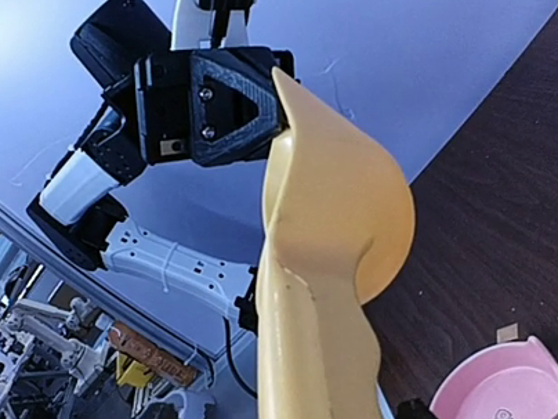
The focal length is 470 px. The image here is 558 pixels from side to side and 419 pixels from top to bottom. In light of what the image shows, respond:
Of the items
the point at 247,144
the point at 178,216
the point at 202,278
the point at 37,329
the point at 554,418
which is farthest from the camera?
the point at 37,329

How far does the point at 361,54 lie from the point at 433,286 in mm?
373

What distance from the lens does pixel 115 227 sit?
584mm

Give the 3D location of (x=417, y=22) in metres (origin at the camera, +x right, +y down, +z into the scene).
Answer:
(0.224, -0.296, 0.689)

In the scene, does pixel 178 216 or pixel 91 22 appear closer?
pixel 91 22

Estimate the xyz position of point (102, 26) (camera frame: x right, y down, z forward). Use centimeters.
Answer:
(-12.5, -12.7, 29.8)

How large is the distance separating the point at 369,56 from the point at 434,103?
14.0 cm

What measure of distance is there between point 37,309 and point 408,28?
1213 mm

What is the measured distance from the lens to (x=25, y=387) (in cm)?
357.0

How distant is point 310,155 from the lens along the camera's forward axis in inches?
4.96

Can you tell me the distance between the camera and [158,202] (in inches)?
29.12

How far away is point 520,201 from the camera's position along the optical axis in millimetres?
503

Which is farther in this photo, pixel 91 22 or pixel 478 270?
pixel 478 270

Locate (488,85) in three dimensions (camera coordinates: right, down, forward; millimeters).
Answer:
(365, -211, 741)

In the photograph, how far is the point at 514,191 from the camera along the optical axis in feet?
1.713

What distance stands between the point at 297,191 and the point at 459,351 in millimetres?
406

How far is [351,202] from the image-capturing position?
0.125 meters

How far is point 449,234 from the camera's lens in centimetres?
57.7

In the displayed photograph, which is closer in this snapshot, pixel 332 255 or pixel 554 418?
pixel 332 255

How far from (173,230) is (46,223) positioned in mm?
260

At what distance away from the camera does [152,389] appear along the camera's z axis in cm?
99.2

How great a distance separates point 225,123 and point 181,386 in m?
0.751

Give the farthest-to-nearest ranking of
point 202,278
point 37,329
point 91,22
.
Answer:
point 37,329 > point 202,278 > point 91,22
